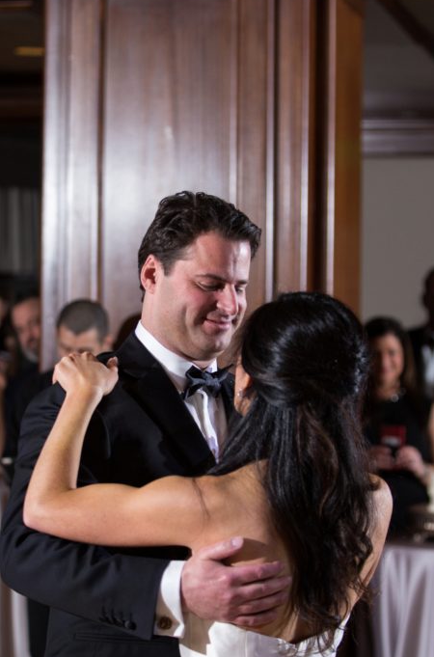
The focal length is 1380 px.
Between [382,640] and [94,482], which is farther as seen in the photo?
[382,640]

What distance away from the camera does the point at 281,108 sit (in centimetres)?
467

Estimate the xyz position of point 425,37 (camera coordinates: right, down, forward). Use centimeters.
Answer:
(118, -164, 778)

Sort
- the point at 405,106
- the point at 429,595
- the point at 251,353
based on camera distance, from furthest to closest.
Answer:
the point at 405,106, the point at 429,595, the point at 251,353

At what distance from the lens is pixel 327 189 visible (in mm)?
4780

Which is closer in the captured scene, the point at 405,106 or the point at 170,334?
the point at 170,334

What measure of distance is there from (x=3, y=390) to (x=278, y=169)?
184 cm

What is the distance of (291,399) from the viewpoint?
1865 mm

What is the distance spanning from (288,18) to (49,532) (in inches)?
121

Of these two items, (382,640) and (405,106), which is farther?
(405,106)

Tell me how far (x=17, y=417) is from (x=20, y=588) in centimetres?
262

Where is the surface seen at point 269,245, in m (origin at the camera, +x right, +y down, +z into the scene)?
(0.18, -0.28, 4.67)

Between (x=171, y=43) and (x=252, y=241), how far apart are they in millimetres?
2789

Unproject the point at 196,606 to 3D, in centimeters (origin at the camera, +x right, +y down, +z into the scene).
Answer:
(-3, 38, 188)

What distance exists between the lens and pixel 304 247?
468 cm

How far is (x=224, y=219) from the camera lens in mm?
2025

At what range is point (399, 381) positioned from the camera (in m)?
5.31

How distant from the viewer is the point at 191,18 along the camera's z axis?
185 inches

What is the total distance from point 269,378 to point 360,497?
23 cm

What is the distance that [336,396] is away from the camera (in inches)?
74.5

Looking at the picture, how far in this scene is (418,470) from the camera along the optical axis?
5080mm

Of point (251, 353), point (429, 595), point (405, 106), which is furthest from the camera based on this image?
point (405, 106)

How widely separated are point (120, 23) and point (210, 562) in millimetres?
3228
